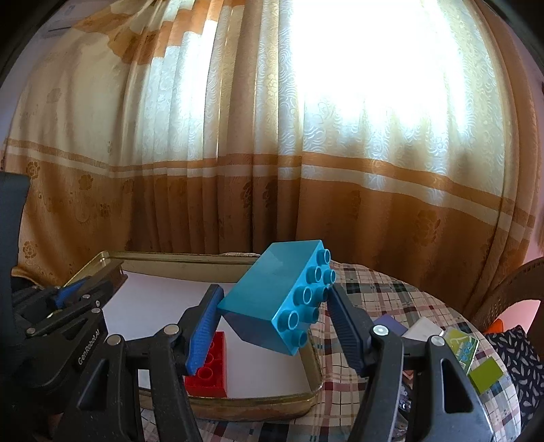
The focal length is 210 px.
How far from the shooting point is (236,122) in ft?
1.70

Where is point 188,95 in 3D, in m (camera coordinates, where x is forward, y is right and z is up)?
(0.652, -0.346, 0.562)

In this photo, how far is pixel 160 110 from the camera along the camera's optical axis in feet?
2.55

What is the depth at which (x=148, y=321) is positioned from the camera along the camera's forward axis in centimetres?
19.7

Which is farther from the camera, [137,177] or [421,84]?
[137,177]

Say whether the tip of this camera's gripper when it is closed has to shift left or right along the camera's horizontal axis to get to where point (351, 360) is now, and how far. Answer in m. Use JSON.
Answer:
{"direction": "right", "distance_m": 0.031}

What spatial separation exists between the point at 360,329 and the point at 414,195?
1.454ft

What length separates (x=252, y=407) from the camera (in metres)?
0.10

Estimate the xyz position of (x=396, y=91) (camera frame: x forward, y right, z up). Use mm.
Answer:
(338, 284, 332)

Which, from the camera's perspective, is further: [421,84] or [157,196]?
[157,196]

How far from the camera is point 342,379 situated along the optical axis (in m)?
0.16

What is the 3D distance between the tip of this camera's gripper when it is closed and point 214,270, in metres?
0.17

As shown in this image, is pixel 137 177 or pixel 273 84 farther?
pixel 137 177

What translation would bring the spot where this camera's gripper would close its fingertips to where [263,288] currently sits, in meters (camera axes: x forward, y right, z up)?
(-0.027, -0.007, 0.009)

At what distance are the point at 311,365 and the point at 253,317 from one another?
0.10 metres

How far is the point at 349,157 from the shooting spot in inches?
18.57

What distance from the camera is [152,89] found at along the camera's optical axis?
0.78 m

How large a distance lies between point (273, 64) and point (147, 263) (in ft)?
1.96

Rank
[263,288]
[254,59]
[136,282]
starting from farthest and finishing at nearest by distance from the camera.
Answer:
[254,59] > [136,282] > [263,288]

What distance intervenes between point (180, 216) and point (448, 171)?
0.94m

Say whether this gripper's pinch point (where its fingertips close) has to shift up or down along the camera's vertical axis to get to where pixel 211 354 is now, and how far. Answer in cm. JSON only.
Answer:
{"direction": "down", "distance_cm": 6.5}

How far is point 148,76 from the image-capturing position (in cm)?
78.2

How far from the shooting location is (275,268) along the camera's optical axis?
0.376 ft

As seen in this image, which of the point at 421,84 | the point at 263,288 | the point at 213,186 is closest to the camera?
the point at 263,288

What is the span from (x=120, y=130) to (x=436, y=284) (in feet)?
4.90

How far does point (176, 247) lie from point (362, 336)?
973 millimetres

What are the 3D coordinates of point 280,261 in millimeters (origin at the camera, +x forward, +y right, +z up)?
(119, 3, -15)
